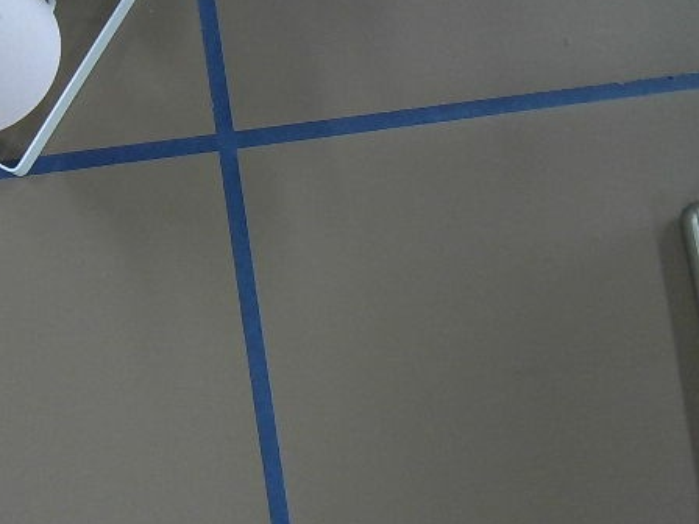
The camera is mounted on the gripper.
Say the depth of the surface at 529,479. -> ~414 mm
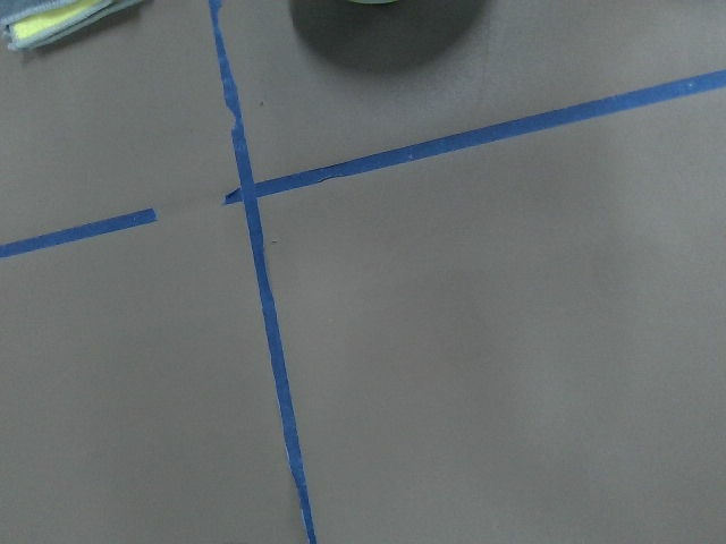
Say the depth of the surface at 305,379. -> ~356 mm
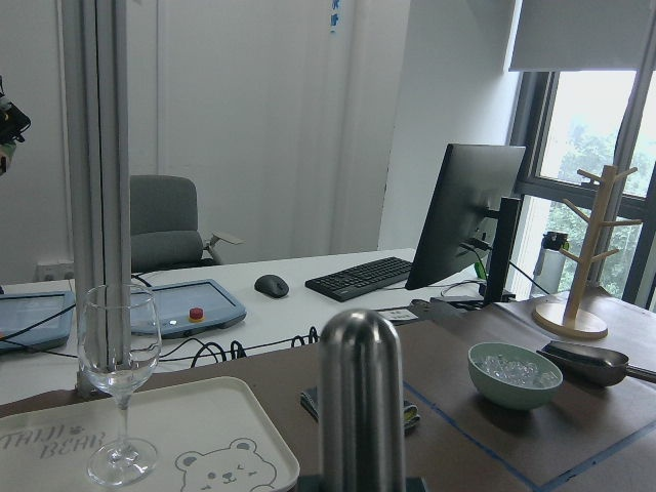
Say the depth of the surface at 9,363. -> ~851 mm
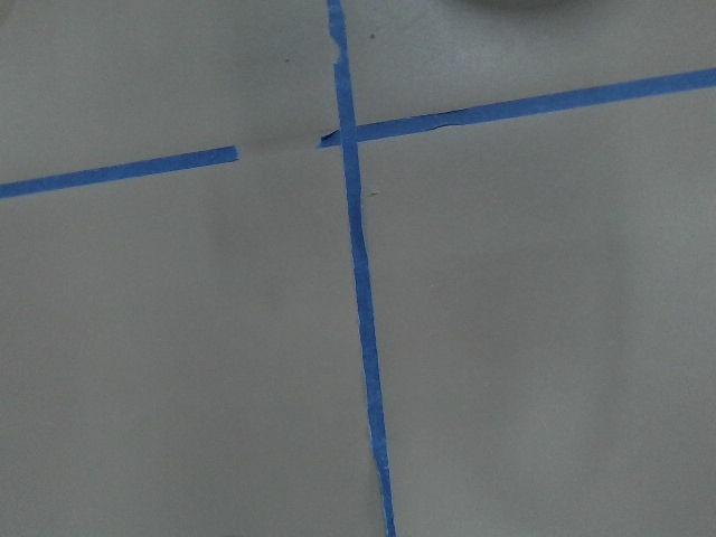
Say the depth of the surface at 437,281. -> ~309 mm
